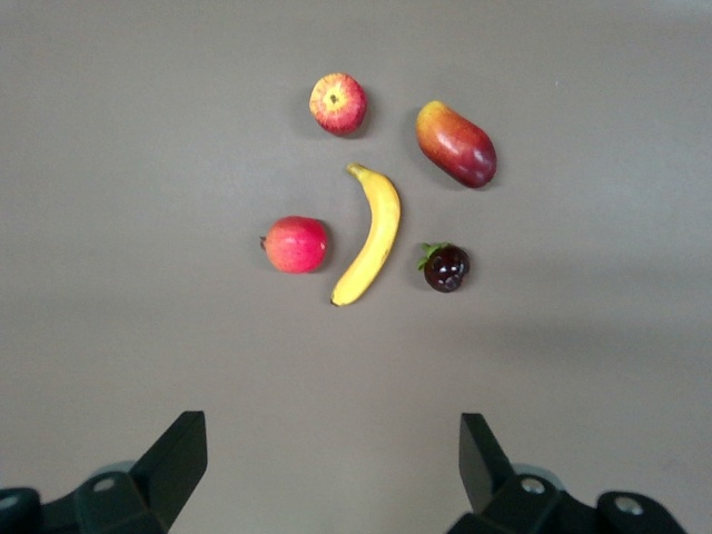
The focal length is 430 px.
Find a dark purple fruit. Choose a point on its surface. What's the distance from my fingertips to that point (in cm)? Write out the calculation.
Where the fingertips would meet: at (332, 434), depth ≈ 16.4 cm
Dark purple fruit: at (443, 264), depth ≈ 53.6 cm
Ahead = object depth − fingertip depth = 53.6 − 16.4 = 37.2 cm
Right of the fingertips ≈ 11.4 cm
Down from the fingertips ≈ -7.2 cm
Total distance = √(ahead² + right² + down²) = √(37.2² + 11.4² + (-7.2)²) = 39.6 cm
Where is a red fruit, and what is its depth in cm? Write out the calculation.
Location: (295, 241)
Edges: (261, 244), (326, 244)
Span in pixels = 326 − 261 = 65 px
Real span ≈ 8.3 cm
Distance = focal length × real span ÷ span in pixels = 430 × 8.3 ÷ 65 = 54.9 cm
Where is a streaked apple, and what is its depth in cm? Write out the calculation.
Location: (337, 102)
Edges: (321, 78), (355, 129)
Span in pixels = √((355 − 321)² + (129 − 78)²) = 61 px
Real span ≈ 7.1 cm
Distance = focal length × real span ÷ span in pixels = 430 × 7.1 ÷ 61 = 50.0 cm
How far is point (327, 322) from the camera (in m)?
0.62
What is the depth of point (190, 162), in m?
0.61
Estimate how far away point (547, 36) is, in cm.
52.9
